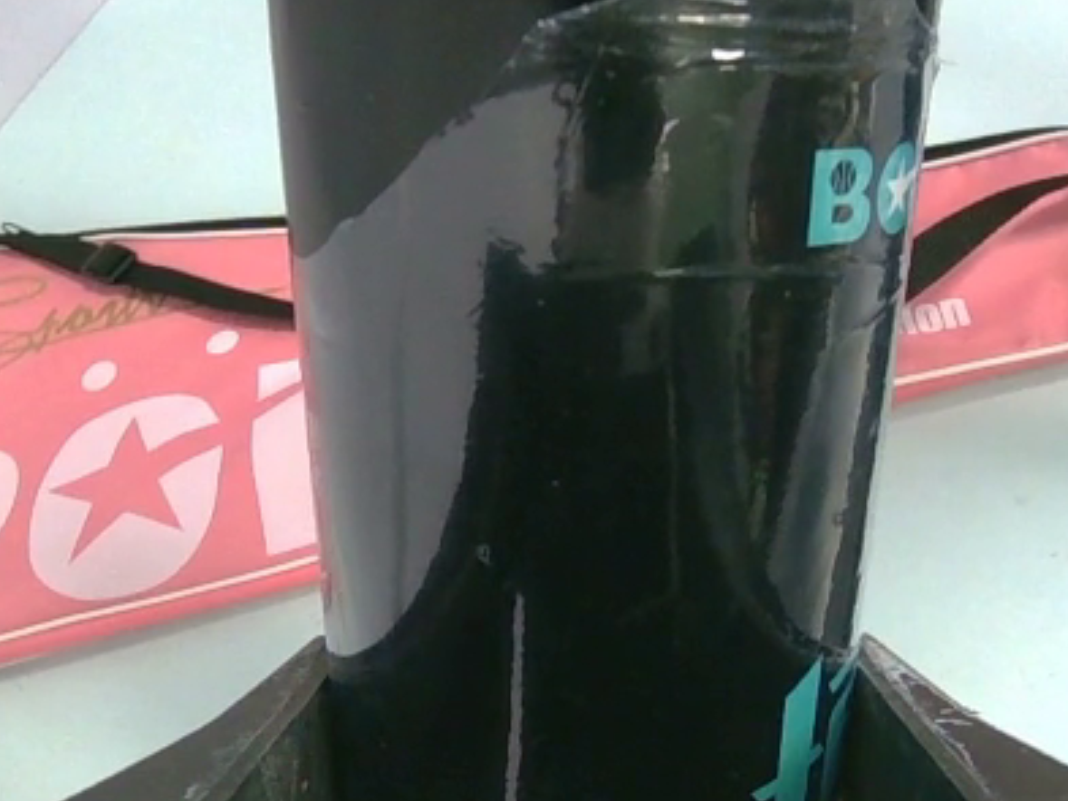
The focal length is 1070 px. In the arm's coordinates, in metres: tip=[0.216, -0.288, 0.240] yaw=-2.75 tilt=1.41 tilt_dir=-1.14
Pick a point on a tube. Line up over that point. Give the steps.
Tube: pixel (615, 397)
Going straight down, the gripper lands at: (610, 639)
Gap right in the image ≈ 0.015 m
Gap up in the image ≈ -0.005 m (measured parallel to the ground, though from here the point appears above the landing spot)
Image right, in the arm's axes = (cos(yaw), sin(yaw)) = (cos(-2.75), sin(-2.75)) = (-0.924, -0.382)
Image up, in the arm's axes = (-sin(yaw), cos(yaw)) = (0.382, -0.924)
Move = gap right × image right + gap up × image up = 0.015 × (-0.924, -0.382) + (-0.005) × (0.382, -0.924) = (-0.016, -0.001) m
Target = tip + move = (0.216, -0.288) + (-0.016, -0.001) = (0.200, -0.289) m
Distance to move = √((-0.016)² + (-0.001)²) = 0.016 m
Lined up to begin with (within 0.02 m)? 0.016 < 0.02, so yes
